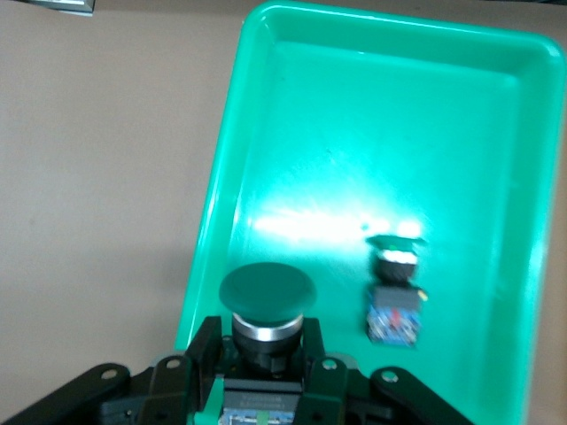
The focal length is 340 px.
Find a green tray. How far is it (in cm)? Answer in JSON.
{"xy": [370, 123], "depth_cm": 28.6}
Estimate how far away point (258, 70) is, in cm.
28.5
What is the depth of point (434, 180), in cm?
27.9
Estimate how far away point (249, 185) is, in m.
0.287
